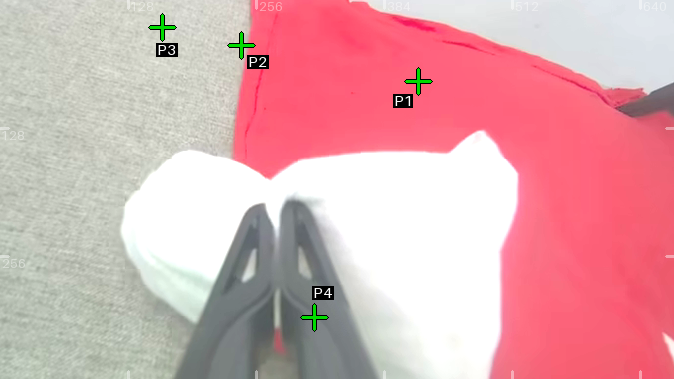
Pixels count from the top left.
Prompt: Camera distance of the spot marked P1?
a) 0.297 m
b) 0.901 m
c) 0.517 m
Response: a)

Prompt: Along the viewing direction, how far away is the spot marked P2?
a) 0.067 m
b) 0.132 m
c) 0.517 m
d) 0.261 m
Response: d)

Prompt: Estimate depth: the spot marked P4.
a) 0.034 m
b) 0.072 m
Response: b)

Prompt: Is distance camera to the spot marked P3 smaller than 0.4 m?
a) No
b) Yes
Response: b)

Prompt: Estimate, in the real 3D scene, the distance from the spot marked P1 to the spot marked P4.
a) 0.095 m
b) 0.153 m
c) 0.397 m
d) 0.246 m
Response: d)

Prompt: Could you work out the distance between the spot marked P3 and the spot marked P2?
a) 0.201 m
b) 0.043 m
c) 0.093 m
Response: b)

